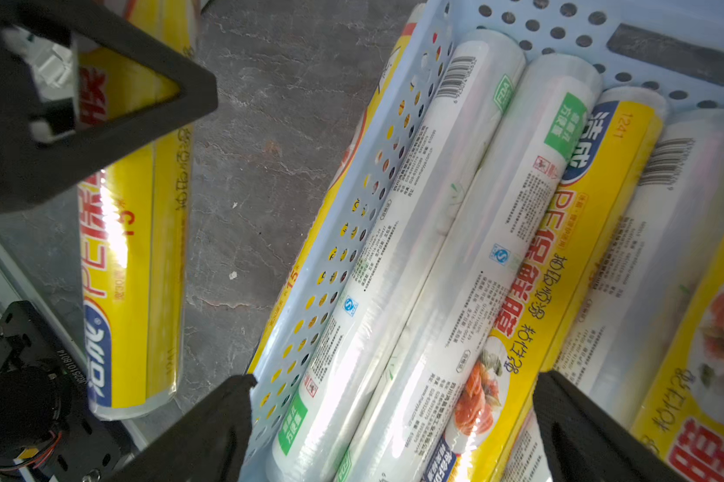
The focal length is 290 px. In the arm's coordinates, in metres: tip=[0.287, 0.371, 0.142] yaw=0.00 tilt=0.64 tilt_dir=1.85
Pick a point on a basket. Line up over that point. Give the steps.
Basket: at (709, 49)
Where the gripper would land: (420, 343)
Gap right in the image ≈ 0.144 m
Gap up in the image ≈ 0.140 m
Image right, in the arm's axes = (cos(yaw), sin(yaw)) = (cos(0.00), sin(0.00)) = (1.000, 0.000)
Image up, in the arm's axes = (-sin(yaw), cos(yaw)) = (0.000, 1.000)
Move = gap right * image right + gap up * image up = 0.144 * (1.000, 0.000) + 0.140 * (0.000, 1.000) = (0.144, 0.140) m
Goal = tip + move = (0.287, 0.371) + (0.144, 0.140) = (0.431, 0.511) m
Distance to move = sqrt(0.144^2 + 0.140^2) = 0.201 m
Lined up to begin with (within 0.02 m)? 0.201 >= 0.02, so no
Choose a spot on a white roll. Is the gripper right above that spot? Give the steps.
White roll: at (517, 178)
Where the gripper would land: (420, 343)
Gap right in the image ≈ 0.058 m
Gap up in the image ≈ 0.091 m
Image right, in the arm's axes = (cos(yaw), sin(yaw)) = (cos(0.00), sin(0.00)) = (1.000, 0.000)
Image up, in the arm's axes = (-sin(yaw), cos(yaw)) = (0.000, 1.000)
Move = gap right * image right + gap up * image up = 0.058 * (1.000, 0.000) + 0.091 * (0.000, 1.000) = (0.058, 0.091) m
Goal = tip + move = (0.287, 0.371) + (0.058, 0.091) = (0.345, 0.462) m
Distance to move = sqrt(0.058^2 + 0.091^2) = 0.108 m
Lined up (within 0.02 m)? 0.108 >= 0.02, so no
